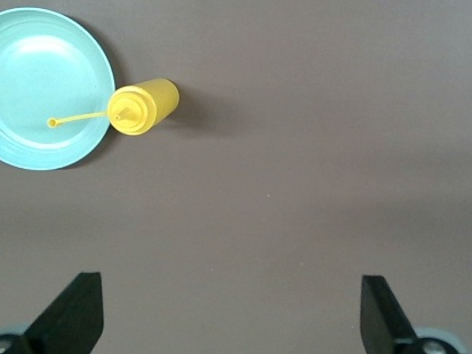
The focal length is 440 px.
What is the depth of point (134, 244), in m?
0.593
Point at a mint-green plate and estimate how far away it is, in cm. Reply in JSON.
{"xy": [29, 65], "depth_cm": 54.9}
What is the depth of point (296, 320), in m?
0.609
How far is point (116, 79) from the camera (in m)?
0.558
